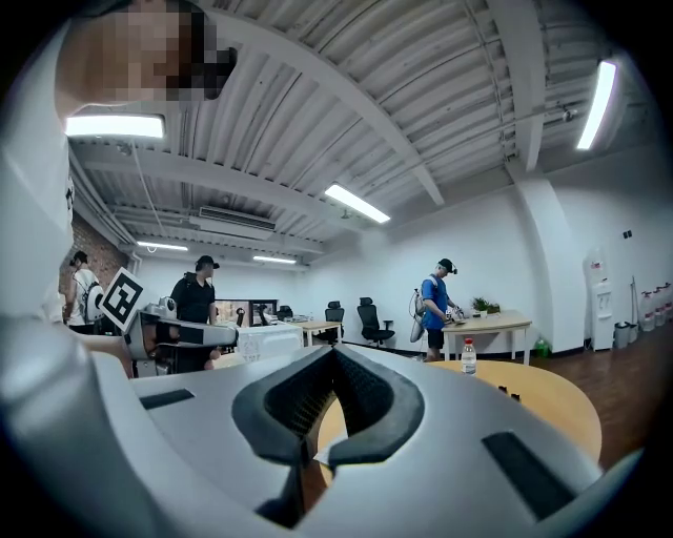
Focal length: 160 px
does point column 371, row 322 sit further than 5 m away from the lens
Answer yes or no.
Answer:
no
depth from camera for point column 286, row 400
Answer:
0.06 m
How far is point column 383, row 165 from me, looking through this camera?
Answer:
2.00 m
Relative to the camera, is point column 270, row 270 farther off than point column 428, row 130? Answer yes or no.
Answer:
yes
